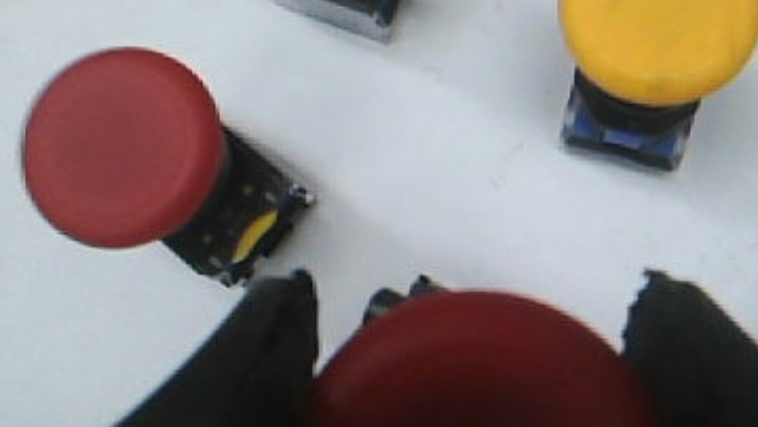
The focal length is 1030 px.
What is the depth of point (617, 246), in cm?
25.8
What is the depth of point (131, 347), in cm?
26.2
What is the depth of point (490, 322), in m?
0.11
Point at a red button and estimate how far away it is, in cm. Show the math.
Location: (123, 138)
Edge pixels: (24, 147), (224, 147)
Size in pixels = 224 - 24 = 200 px
True size: about 3.8 cm
Distance = focal length * true size / size in pixels = 1030 * 3.8 / 200 = 19.6 cm
